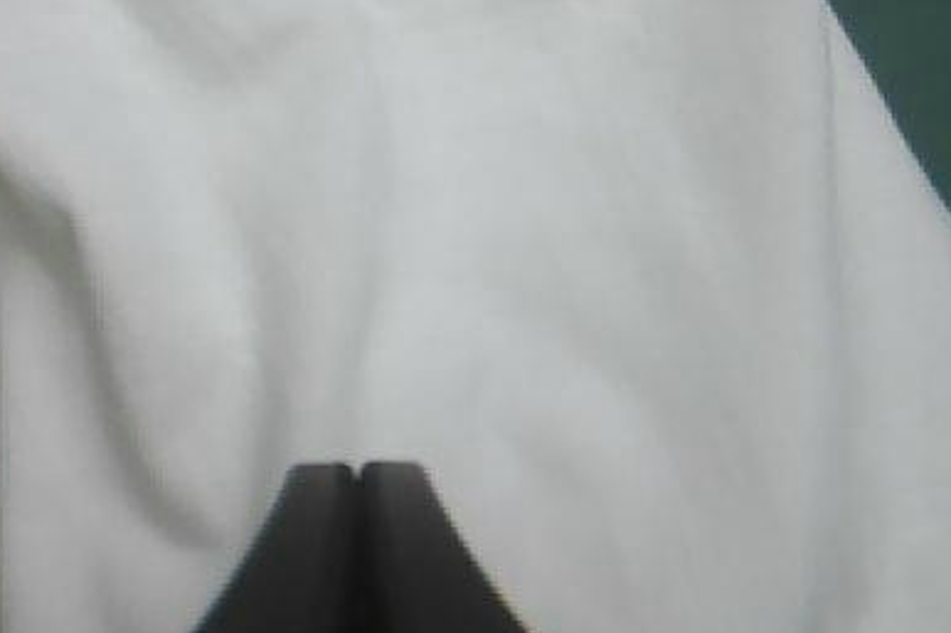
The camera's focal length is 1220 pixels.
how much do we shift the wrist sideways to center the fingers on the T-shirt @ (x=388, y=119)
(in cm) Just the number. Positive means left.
-0.5

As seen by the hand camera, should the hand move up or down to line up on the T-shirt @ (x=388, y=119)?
up

